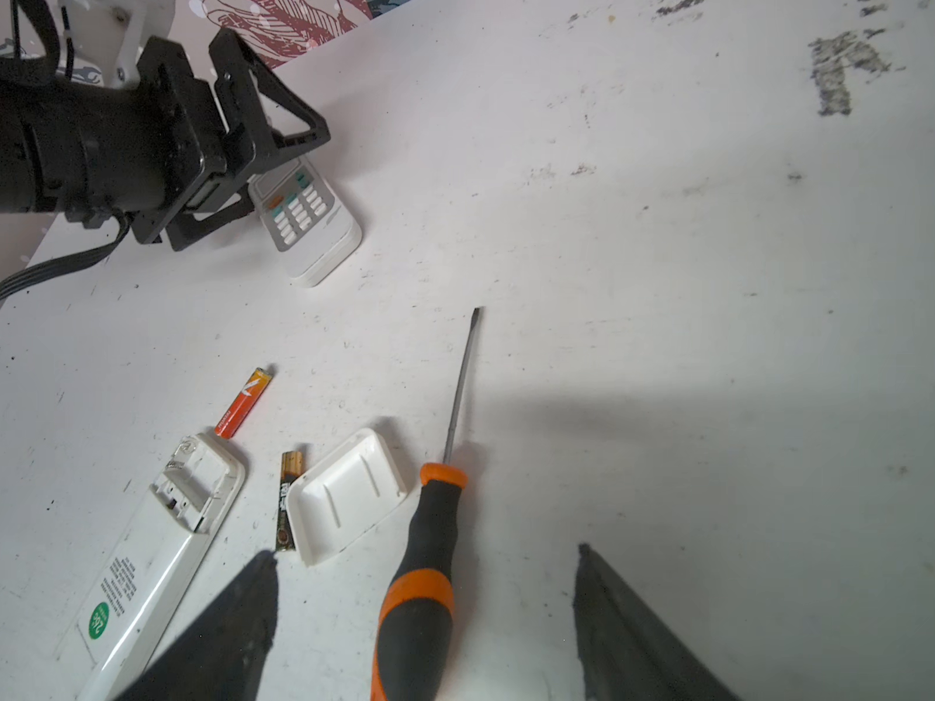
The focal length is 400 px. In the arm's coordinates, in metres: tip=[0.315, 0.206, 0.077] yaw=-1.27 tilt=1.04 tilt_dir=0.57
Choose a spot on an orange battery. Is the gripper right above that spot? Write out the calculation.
Orange battery: at (232, 419)
Going straight down, the gripper lands at: (497, 574)
Offset right in the picture ≈ -0.149 m
Offset up in the picture ≈ 0.077 m
Picture right, in the arm's axes = (cos(yaw), sin(yaw)) = (cos(-1.27), sin(-1.27)) = (0.296, -0.955)
Picture up, in the arm's axes = (-sin(yaw), cos(yaw)) = (0.955, 0.296)
Move = offset right × picture right + offset up × picture up = -0.149 × (0.296, -0.955) + 0.077 × (0.955, 0.296) = (0.029, 0.165) m
Target = tip + move = (0.315, 0.206) + (0.029, 0.165) = (0.344, 0.371) m
Length of the move = √(0.029² + 0.165²) = 0.168 m
Lined up (within 0.02 m)? 0.168 ≥ 0.02, so no
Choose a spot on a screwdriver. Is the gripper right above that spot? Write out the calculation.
Screwdriver: at (415, 619)
Going straight down, the gripper lands at: (497, 574)
Offset right in the picture ≈ -0.023 m
Offset up in the picture ≈ -0.013 m
Picture right, in the arm's axes = (cos(yaw), sin(yaw)) = (cos(-1.27), sin(-1.27)) = (0.296, -0.955)
Picture up, in the arm's axes = (-sin(yaw), cos(yaw)) = (0.955, 0.296)
Move = offset right × picture right + offset up × picture up = -0.023 × (0.296, -0.955) + (-0.013) × (0.955, 0.296) = (-0.019, 0.018) m
Target = tip + move = (0.315, 0.206) + (-0.019, 0.018) = (0.296, 0.224) m
Length of the move = √((-0.019)² + 0.018²) = 0.026 m
Lined up (within 0.02 m)? 0.026 ≥ 0.02, so no
